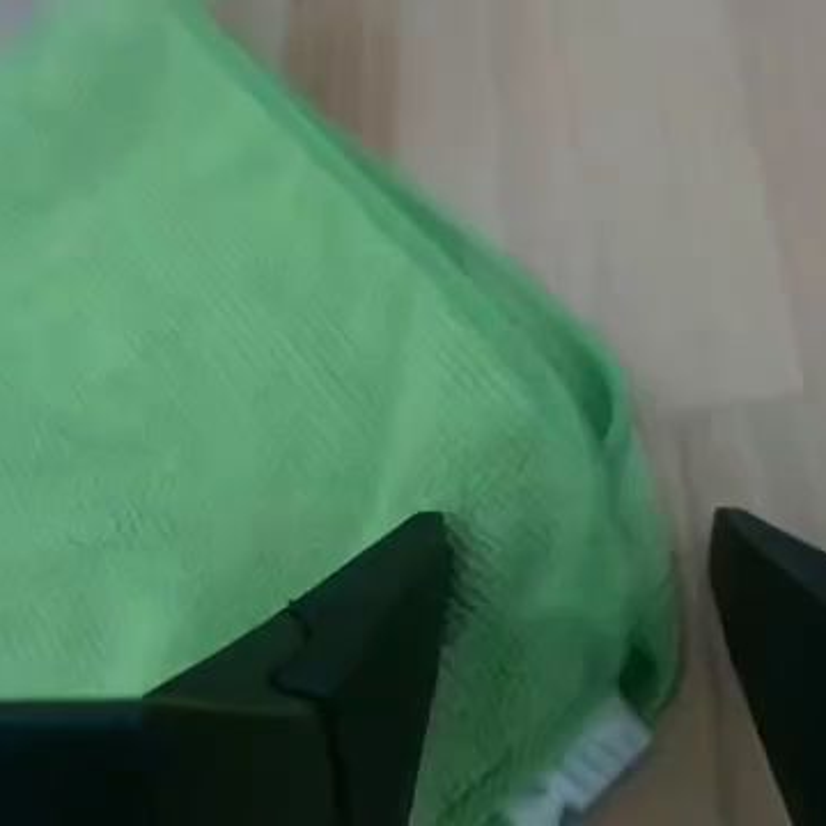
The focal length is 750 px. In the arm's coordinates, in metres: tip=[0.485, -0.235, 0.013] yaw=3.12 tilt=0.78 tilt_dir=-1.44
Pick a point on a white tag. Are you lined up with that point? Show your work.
White tag: at (577, 758)
Where the gripper would land, going straight down: (583, 550)
Gap right in the picture ≈ -0.002 m
Gap up in the picture ≈ -0.028 m
Picture right, in the arm's axes = (cos(yaw), sin(yaw)) = (cos(3.12), sin(3.12)) = (-1.000, 0.022)
Picture up, in the arm's axes = (-sin(yaw), cos(yaw)) = (-0.022, -1.000)
Move = gap right · picture right + gap up · picture up = -0.002 · (-1.000, 0.022) + (-0.028) · (-0.022, -1.000) = (0.003, 0.028) m
Goal = tip + move = (0.485, -0.235) + (0.003, 0.028) = (0.488, -0.207) m
Length of the move = √(0.003² + 0.028²) = 0.028 m
Lined up (within 0.02 m)? 0.028 ≥ 0.02, so no
